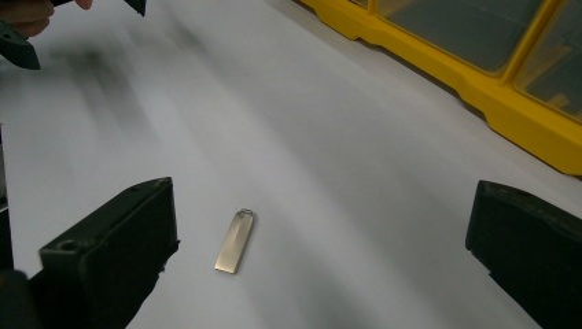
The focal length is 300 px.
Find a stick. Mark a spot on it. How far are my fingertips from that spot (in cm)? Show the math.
Where the fingertips would meet: pixel (314, 181), depth ≈ 11.2 cm
Stick: pixel (234, 241), depth ≈ 17.5 cm
Ahead = object depth − fingertip depth = 17.5 − 11.2 = 6.3 cm
Right of the fingertips ≈ -4.2 cm
Down from the fingertips ≈ 3.9 cm
Total distance = √(ahead² + right² + down²) = √(6.3² + (-4.2)² + 3.9²) = 8.5 cm
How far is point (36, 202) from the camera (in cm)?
21.4
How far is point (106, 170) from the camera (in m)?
0.22
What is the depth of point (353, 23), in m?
0.27
